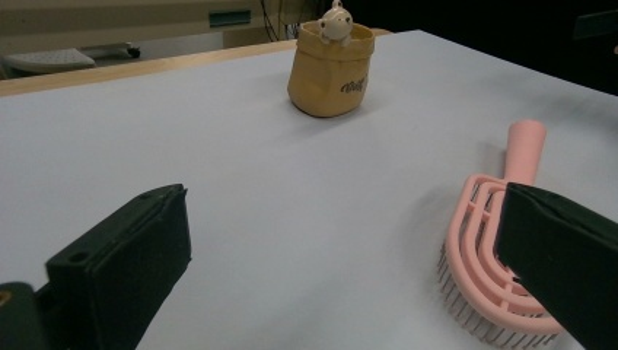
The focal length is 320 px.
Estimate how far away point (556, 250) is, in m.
0.07
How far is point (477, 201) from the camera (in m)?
0.20
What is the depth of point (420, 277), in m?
0.19
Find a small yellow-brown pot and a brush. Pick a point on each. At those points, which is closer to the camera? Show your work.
Small yellow-brown pot: at (327, 83), depth ≈ 30.0 cm
Brush: at (491, 305), depth ≈ 15.0 cm
Compare the depths: 15.0 < 30.0
Answer: brush
